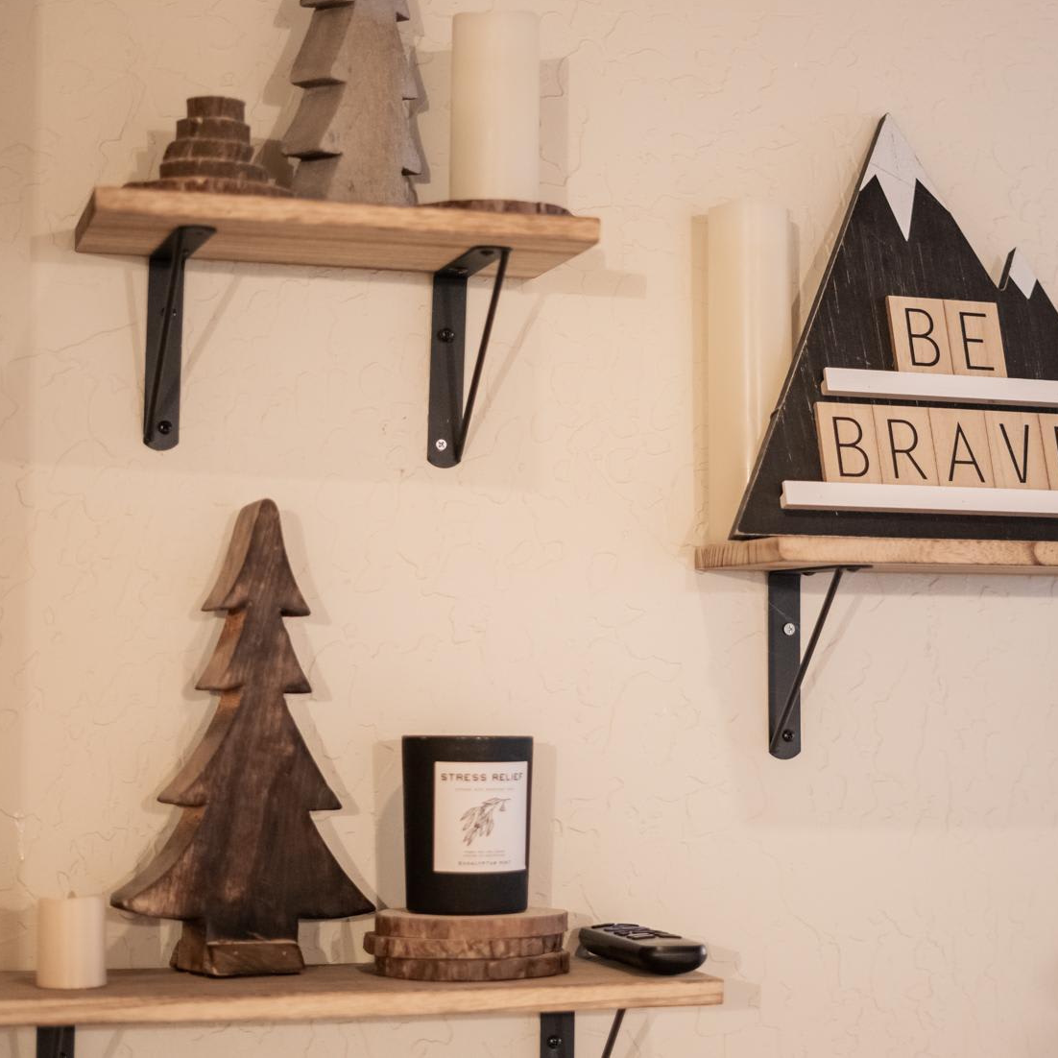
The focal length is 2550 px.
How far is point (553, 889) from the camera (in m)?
1.513
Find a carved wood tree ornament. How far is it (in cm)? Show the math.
Position in the image: (250, 785)
Edge pixels: (239, 973), (263, 501)
Size in the image = √((263 − 239)² + (973 − 501)²) = 473 px
Actual size ≈ 26.3 cm
Depth = focal length × actual size / size in the image = 2550 × 26.3 / 473 = 141.8 cm
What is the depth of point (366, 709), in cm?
148.7
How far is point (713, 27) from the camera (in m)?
1.594
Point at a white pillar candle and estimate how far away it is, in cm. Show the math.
Position in the image: (744, 345)
Edge pixels: (727, 536), (755, 202)
Size in the image = √((755 − 727)² + (536 − 202)²) = 335 px
Actual size ≈ 20.3 cm
Depth = focal length × actual size / size in the image = 2550 × 20.3 / 335 = 154.5 cm
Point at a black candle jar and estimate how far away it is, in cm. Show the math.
Position in the image: (468, 824)
Edge pixels: (467, 912), (468, 737)
Size in the image = √((468 − 467)² + (912 − 737)²) = 175 px
Actual size ≈ 9.8 cm
Depth = focal length × actual size / size in the image = 2550 × 9.8 / 175 = 142.8 cm
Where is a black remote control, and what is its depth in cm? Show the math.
Position in the image: (643, 948)
Edge pixels: (581, 935), (704, 959)
Size in the image = √((704 − 581)² + (959 − 935)²) = 125 px
Actual size ≈ 7.1 cm
Depth = focal length × actual size / size in the image = 2550 × 7.1 / 125 = 144.8 cm
